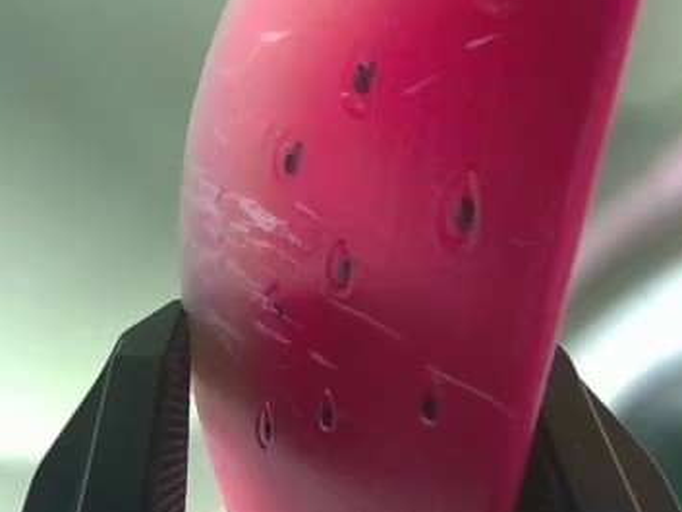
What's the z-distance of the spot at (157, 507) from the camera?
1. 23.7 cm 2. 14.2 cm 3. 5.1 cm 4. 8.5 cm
4. 8.5 cm
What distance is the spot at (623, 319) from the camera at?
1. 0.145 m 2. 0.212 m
2. 0.212 m
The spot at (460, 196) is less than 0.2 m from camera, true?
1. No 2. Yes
2. Yes
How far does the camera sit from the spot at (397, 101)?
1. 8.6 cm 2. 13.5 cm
1. 8.6 cm
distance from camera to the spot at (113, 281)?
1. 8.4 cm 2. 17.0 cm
2. 17.0 cm
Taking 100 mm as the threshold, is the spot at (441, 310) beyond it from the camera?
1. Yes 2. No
2. No
